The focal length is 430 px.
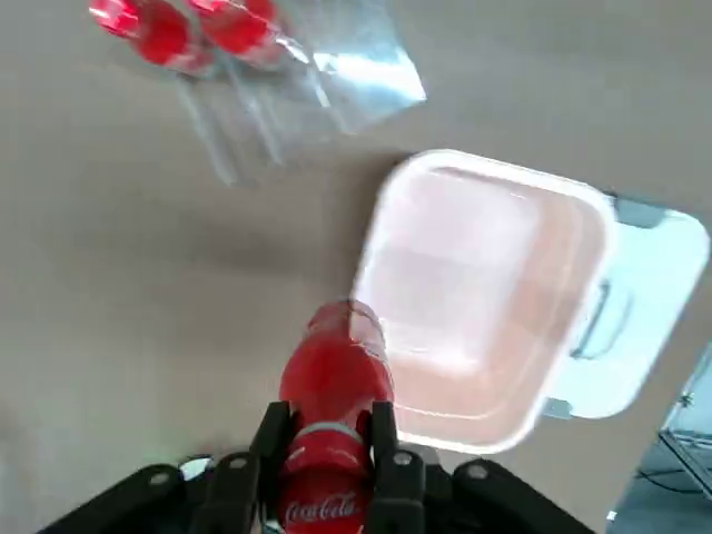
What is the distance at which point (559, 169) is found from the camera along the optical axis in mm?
535

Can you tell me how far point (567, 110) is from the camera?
512mm

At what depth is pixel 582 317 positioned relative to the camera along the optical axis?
17.86 inches

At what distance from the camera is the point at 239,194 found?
1.793 ft

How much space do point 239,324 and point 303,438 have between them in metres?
0.50

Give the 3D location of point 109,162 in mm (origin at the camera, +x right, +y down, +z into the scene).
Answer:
(-309, -132, 533)

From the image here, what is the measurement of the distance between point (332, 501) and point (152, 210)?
52.7cm

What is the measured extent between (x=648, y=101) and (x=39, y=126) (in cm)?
73.1

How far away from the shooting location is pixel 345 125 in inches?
20.43

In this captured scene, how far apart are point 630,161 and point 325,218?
1.270 ft

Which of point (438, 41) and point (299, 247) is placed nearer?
point (438, 41)

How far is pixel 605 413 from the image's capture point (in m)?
0.65

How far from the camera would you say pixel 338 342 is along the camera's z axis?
192 mm

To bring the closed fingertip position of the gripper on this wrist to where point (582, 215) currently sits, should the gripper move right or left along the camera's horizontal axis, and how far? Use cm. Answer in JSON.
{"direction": "right", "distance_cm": 23.9}

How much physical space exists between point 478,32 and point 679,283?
16.71 inches

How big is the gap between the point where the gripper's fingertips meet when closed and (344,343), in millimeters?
41

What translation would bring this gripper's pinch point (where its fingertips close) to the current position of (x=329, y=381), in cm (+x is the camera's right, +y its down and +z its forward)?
(-0.2, -1.2, 0.8)

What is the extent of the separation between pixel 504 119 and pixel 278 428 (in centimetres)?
49.2

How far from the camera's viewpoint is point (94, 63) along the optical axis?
495 millimetres

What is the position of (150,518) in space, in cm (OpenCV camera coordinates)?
(-4.6, 5.6, 9.6)

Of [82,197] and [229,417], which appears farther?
[229,417]

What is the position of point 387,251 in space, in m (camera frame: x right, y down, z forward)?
(0.040, -0.022, 0.565)

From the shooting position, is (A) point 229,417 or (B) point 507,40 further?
(A) point 229,417

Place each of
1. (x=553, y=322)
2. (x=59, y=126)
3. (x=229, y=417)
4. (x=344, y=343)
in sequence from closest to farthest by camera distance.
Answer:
1. (x=344, y=343)
2. (x=553, y=322)
3. (x=59, y=126)
4. (x=229, y=417)

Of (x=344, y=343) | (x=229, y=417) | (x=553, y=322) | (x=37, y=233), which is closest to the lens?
(x=344, y=343)

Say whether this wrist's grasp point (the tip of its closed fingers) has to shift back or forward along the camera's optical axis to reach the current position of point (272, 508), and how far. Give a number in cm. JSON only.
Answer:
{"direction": "back", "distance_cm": 3.9}

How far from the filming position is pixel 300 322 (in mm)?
606
